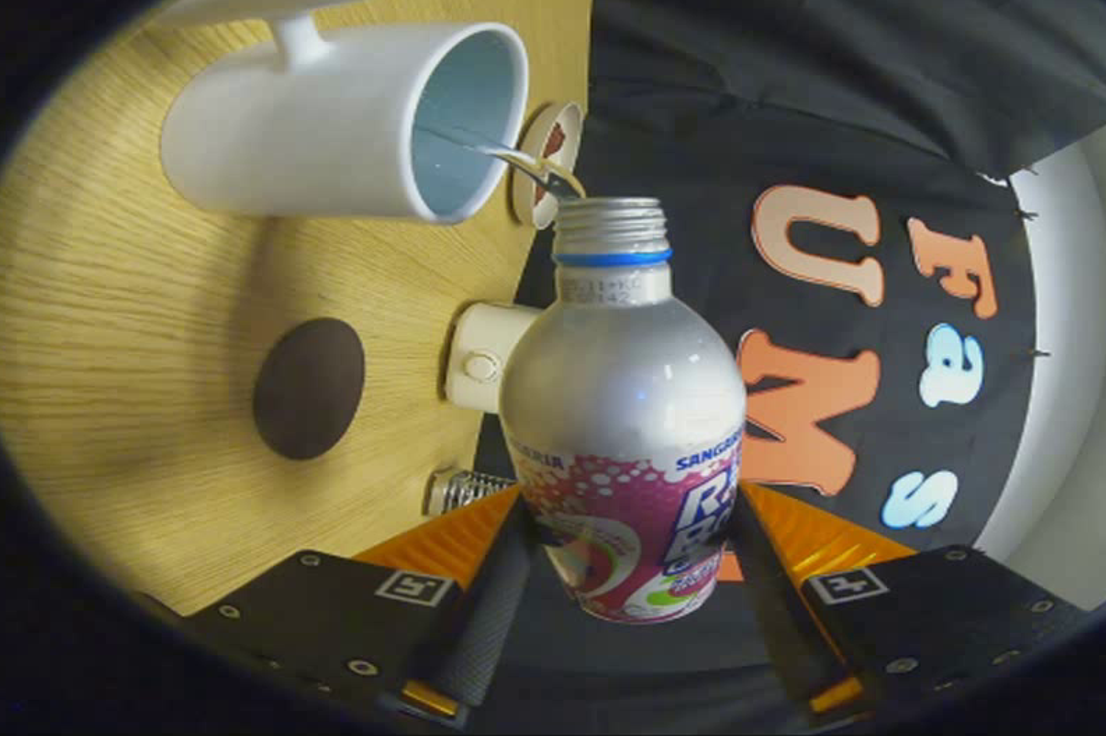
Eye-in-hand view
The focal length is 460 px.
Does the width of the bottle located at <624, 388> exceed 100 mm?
no

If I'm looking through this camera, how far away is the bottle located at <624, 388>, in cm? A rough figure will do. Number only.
10

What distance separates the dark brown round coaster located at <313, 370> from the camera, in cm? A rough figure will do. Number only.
22

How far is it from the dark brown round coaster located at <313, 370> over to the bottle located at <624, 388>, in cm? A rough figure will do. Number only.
22

